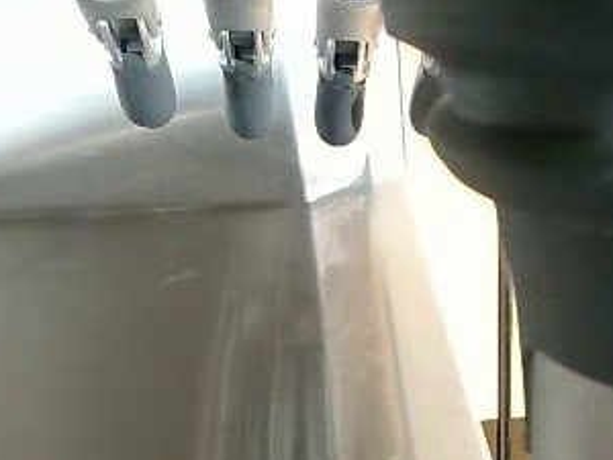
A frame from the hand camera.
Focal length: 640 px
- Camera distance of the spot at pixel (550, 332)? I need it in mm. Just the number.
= 67
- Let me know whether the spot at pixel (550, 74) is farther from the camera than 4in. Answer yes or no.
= no
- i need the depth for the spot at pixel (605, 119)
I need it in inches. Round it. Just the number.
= 2
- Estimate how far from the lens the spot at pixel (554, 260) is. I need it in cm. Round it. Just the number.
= 6
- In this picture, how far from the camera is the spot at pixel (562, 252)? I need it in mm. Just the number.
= 62
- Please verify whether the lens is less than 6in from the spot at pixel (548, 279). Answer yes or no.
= yes
